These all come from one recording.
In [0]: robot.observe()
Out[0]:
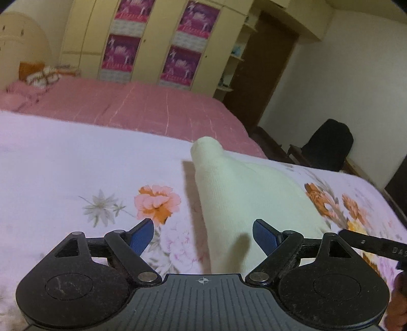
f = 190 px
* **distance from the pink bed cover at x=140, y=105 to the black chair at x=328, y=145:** 6.5 feet
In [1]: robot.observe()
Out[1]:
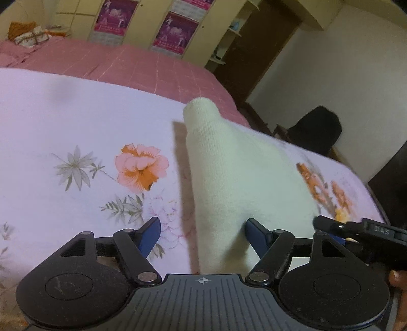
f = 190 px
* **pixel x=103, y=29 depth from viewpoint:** 4.3 feet
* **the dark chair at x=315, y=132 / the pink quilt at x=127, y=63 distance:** 6.6 feet
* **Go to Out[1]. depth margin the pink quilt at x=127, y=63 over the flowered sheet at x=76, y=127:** 2.5 feet
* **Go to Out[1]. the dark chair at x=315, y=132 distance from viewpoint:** 6.2 feet
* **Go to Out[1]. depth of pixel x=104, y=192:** 0.5 feet
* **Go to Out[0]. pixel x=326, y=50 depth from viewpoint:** 6.0 feet
